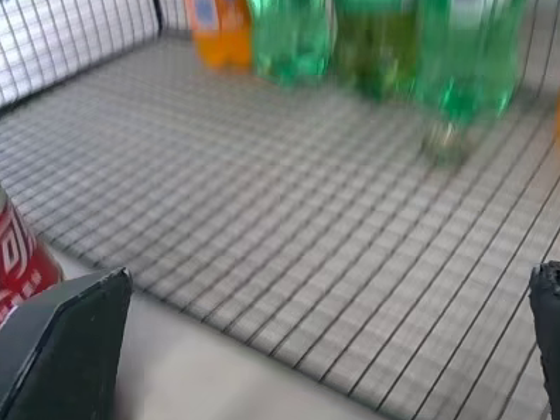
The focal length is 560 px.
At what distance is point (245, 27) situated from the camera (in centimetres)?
41.3

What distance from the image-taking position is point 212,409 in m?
0.21

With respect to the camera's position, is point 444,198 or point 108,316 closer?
point 108,316

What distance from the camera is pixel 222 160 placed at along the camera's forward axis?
34.6cm

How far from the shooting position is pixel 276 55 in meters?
0.41

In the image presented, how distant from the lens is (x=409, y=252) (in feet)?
0.87

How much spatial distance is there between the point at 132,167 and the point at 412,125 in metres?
0.18

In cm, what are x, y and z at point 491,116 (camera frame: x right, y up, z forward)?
(13.0, 5.7, 34.4)

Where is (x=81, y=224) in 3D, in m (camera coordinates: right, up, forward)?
(-0.111, -0.008, 0.311)

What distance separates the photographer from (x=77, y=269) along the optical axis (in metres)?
0.28

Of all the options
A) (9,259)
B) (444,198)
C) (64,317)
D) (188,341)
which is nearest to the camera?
(64,317)

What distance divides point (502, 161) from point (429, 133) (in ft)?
0.16

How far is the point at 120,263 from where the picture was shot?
0.922ft

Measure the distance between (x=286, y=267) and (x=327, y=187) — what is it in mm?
67

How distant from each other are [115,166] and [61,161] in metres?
0.04

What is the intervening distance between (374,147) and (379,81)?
0.185 feet

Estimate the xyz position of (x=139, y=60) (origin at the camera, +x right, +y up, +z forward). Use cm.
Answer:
(-12.2, 13.0, 48.6)

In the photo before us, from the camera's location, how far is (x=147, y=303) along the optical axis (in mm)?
258

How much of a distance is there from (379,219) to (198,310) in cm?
10.3

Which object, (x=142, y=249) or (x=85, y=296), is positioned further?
(x=142, y=249)

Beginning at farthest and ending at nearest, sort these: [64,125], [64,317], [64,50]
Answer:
[64,50], [64,125], [64,317]

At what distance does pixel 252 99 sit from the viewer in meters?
0.41

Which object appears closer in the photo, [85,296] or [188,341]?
[85,296]
